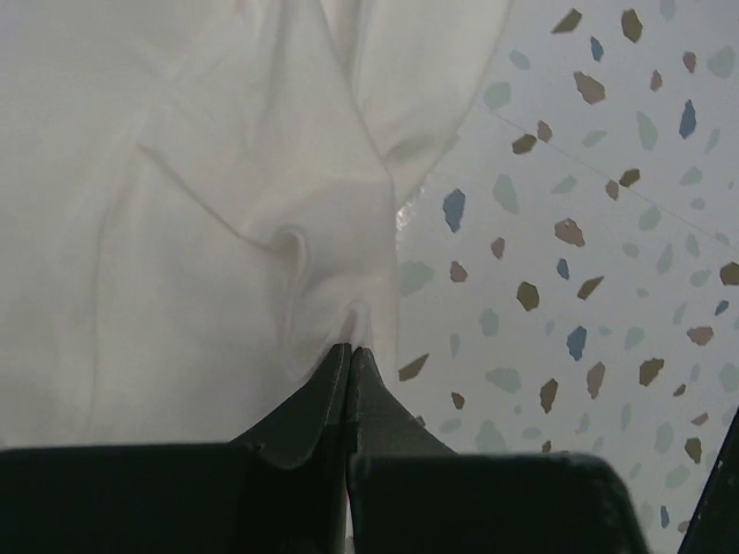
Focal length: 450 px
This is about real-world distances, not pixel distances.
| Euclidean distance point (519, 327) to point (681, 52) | 16.9 centimetres |
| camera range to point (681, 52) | 23.4 centimetres |
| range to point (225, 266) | 17.7 centimetres |
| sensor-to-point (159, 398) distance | 17.9 centimetres |
